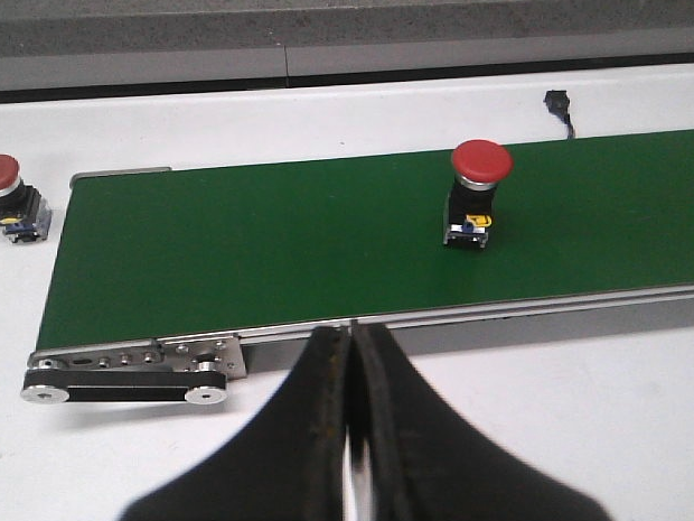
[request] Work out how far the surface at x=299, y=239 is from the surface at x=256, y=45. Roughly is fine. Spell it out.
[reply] Twenty-six centimetres.
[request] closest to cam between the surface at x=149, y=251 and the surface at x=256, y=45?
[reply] The surface at x=149, y=251.
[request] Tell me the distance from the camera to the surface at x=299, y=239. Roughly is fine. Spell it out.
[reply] Forty centimetres.
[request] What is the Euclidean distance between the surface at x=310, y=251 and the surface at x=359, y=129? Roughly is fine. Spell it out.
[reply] Twenty-two centimetres.
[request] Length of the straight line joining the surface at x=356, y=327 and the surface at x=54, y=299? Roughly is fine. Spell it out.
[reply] Thirty-three centimetres.
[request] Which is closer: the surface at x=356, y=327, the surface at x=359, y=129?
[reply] The surface at x=356, y=327.
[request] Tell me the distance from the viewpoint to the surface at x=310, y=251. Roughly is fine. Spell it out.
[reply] Forty centimetres.
